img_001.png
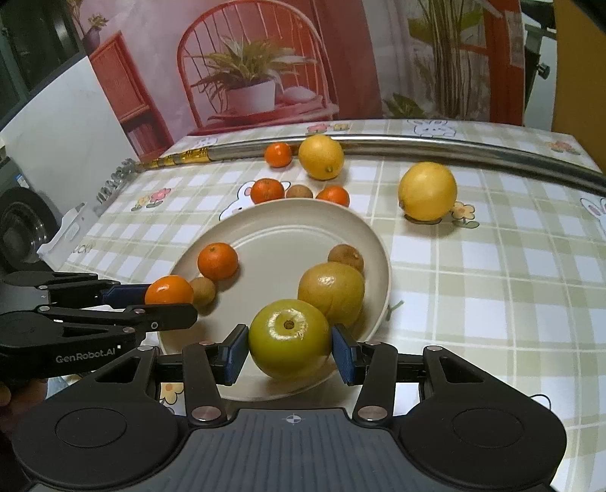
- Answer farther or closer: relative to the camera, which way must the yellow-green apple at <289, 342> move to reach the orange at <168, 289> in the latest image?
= farther
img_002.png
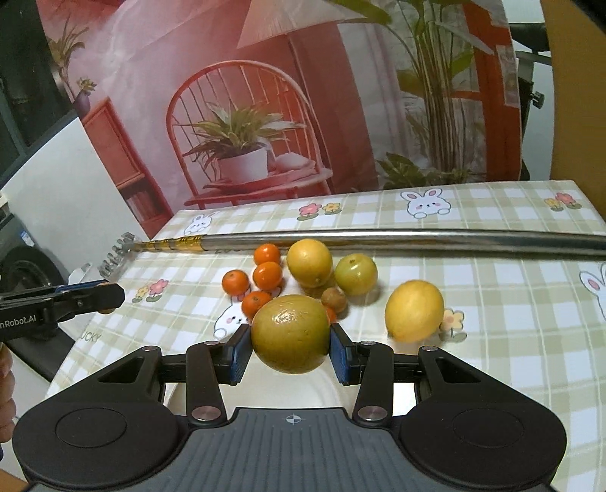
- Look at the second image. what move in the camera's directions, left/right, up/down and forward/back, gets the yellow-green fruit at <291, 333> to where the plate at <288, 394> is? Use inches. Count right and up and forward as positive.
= -0.1, -3.8, +5.4
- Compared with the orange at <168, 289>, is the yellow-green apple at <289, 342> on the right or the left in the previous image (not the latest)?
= right
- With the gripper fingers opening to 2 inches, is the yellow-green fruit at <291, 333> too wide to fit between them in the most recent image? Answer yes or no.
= no
